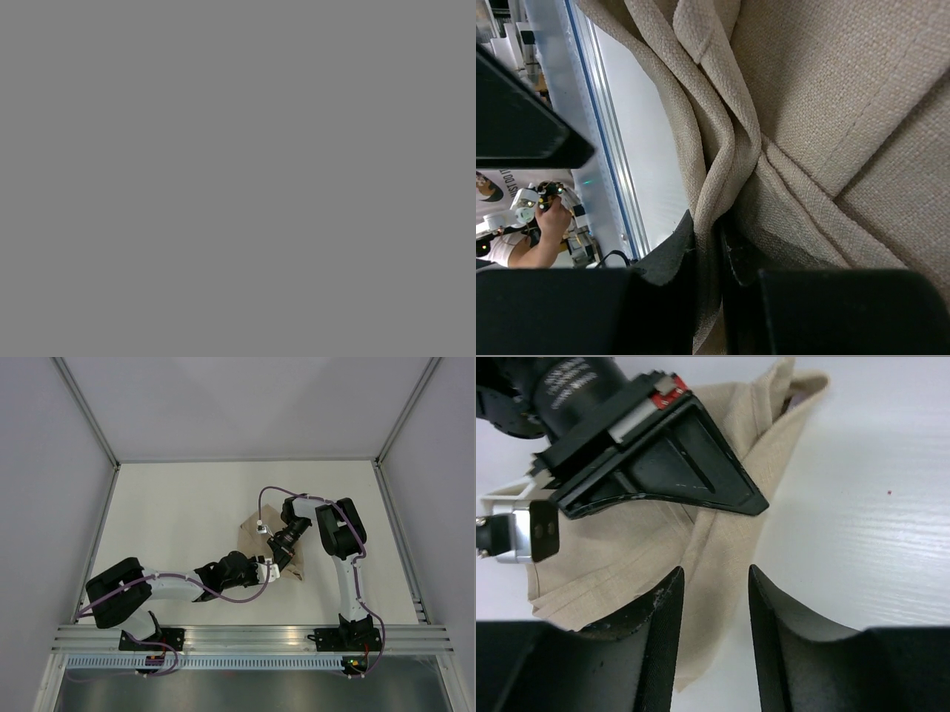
Query: Between pixel (887, 564) and the napkin located at (624, 558), what's closest to the camera?
Options: the napkin located at (624, 558) | pixel (887, 564)
Result: pixel (887, 564)
Query: Depth to pixel (581, 627), please.
Options: 25 cm | 13 cm | 18 cm | 36 cm
Result: 25 cm
Query: In this picture, how far from the camera is pixel (871, 387)?
Options: 4 cm | 9 cm | 19 cm | 2 cm
Result: 19 cm
Query: So how far away from us is pixel (525, 697) in this picture?
Options: 3 cm | 2 cm
Result: 3 cm
Query: Compute the depth of pixel (540, 402) in camera coordinates.
Options: 11 cm | 8 cm | 16 cm
Result: 16 cm
Query: Pixel (526, 615) and pixel (844, 458): which one is nearer to the camera?
Options: pixel (526, 615) | pixel (844, 458)
Result: pixel (844, 458)
Query: Pixel (526, 615) and the napkin located at (624, 558): distance?
Options: 14 cm | 30 cm
Result: 14 cm
Query: How far is pixel (540, 402) to pixel (871, 387)?
Options: 20 cm | 10 cm
Result: 20 cm
